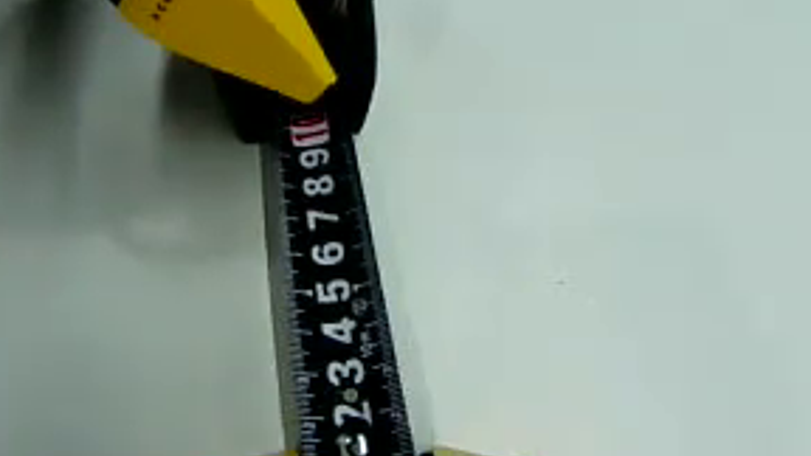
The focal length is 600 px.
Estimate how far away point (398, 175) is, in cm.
16.6
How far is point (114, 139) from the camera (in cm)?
17.6
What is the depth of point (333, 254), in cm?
13.7
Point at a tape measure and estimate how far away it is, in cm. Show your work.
Location: (333, 333)
Edge pixels: (277, 326), (385, 304)
Size in the image = √((385 − 277)² + (326 − 304)²) = 110 px
Physical size ≈ 2.4 cm
Distance = focal length × physical size / size in the image = 600 × 2.4 / 110 = 13.1 cm
